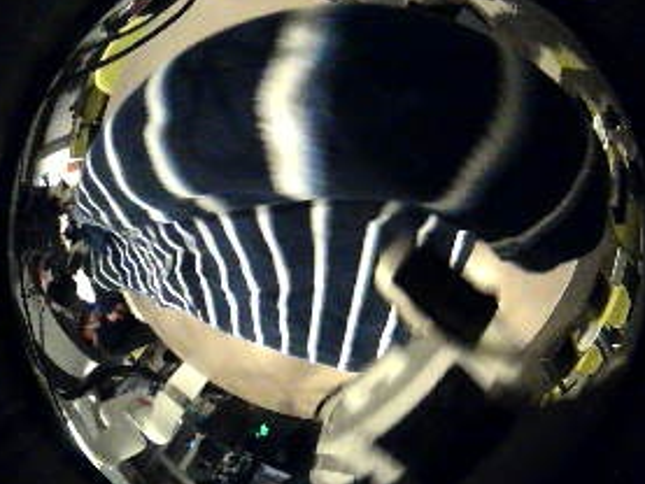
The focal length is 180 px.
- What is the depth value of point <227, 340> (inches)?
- From where the picture was taken, point <227, 340> is about 7.9 in away.
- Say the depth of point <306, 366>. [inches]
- The camera sees point <306, 366> at a depth of 7.0 in.
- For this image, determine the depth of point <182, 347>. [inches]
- Along the camera's viewing axis, point <182, 347> is 11.0 in out.
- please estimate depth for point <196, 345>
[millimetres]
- From the viewpoint of this photo, point <196, 345> is 244 mm away.
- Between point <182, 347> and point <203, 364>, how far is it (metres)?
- Point <182, 347> lies at a distance from point <203, 364> of about 0.060 m.
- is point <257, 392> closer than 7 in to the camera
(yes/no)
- no
